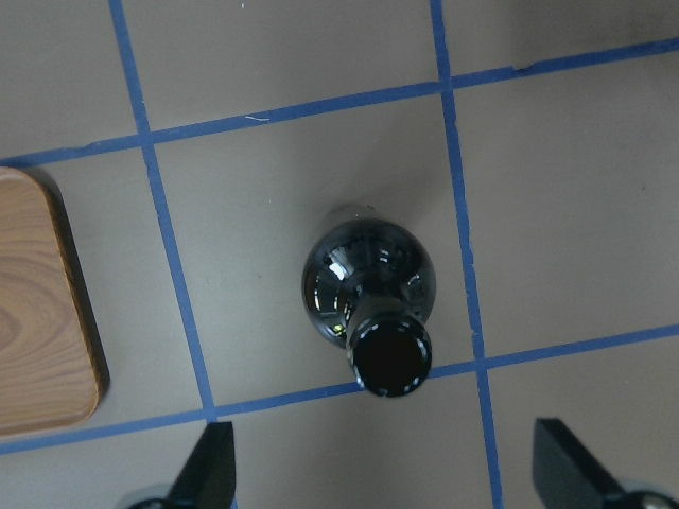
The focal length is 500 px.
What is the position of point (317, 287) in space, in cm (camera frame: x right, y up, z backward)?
(-1.5, -1.7, -25.9)

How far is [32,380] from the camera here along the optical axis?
1.373 ft

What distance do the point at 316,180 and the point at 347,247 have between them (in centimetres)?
15.4

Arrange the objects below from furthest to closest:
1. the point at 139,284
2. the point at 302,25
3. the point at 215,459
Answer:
1. the point at 139,284
2. the point at 302,25
3. the point at 215,459

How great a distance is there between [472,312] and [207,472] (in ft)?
1.10

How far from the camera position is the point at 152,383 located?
424 millimetres

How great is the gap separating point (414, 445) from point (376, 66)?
32.3cm

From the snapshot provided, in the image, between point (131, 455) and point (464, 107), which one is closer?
point (464, 107)

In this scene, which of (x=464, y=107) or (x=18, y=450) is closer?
(x=464, y=107)

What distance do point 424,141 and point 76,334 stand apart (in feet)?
1.07

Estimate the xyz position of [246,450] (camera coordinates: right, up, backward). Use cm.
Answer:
(-8.9, -17.3, -43.8)

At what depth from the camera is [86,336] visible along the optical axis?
41.1 centimetres

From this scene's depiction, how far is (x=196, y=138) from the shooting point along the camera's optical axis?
38.8 centimetres

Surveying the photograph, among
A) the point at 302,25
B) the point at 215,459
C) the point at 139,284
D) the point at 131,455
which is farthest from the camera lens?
the point at 131,455

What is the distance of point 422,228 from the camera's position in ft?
1.33

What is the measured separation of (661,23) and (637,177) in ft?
0.39

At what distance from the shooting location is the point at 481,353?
427mm

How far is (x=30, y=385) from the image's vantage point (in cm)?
41.9

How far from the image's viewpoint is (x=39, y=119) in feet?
1.25

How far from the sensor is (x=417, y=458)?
44.4 cm

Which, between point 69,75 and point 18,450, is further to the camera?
point 18,450

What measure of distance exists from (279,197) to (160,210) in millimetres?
96

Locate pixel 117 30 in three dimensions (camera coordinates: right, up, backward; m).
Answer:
(-0.173, 0.169, -0.372)
